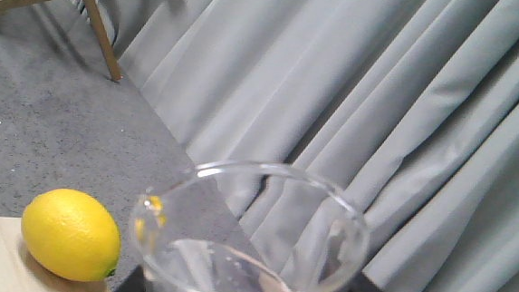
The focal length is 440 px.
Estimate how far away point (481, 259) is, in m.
0.529
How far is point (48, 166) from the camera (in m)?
0.513
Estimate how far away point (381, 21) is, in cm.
64.3
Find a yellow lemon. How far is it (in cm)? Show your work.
Position in the image: (70, 232)
Endpoints: (71, 189), (71, 279)
Span in pixels = 279 - 189 = 90 px
Real span ≈ 7.2 cm
Distance from the camera = focal length × real span / span in pixels = 440 × 7.2 / 90 = 35.2 cm
